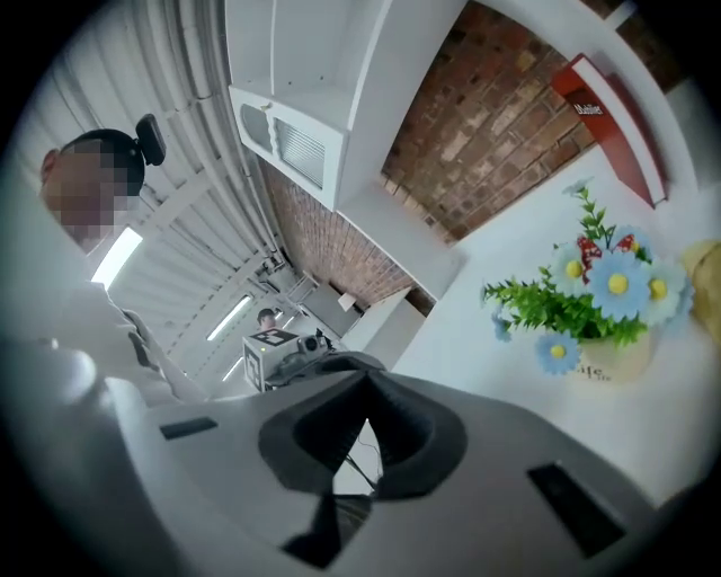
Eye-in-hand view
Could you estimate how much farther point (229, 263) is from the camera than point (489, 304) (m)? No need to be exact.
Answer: about 2.1 m
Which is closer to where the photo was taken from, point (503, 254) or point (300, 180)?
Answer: point (503, 254)
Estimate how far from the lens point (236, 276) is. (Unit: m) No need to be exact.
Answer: about 2.7 m
